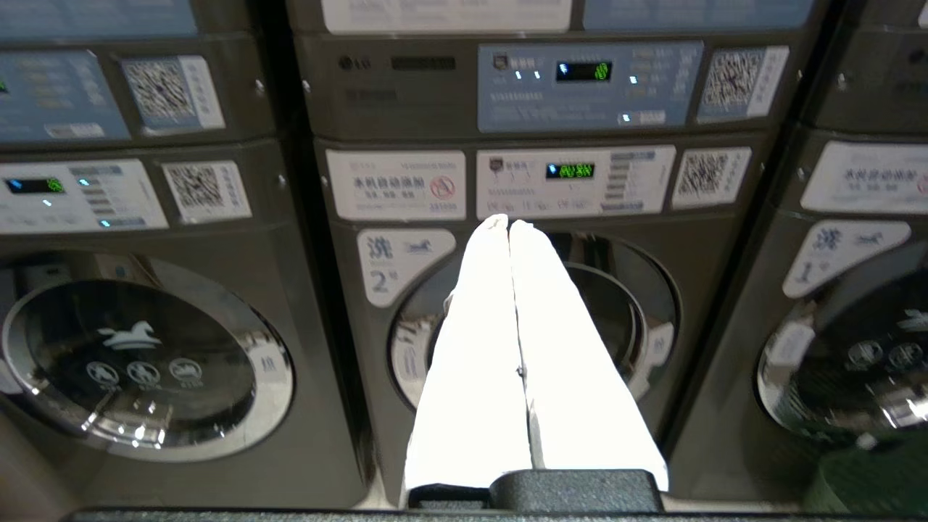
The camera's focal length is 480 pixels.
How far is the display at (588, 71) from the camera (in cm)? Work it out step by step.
Real size ≈ 6.8 cm
Endpoints: (556, 72), (611, 71)
Size in pixels = √((611 − 556)² + (72 − 71)²) = 55 px
Depth = focal length × real size ÷ size in pixels = 480 × 6.8 ÷ 55 = 59.3 cm
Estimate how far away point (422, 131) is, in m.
0.609
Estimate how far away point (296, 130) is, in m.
0.668
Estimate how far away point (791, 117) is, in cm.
67.7
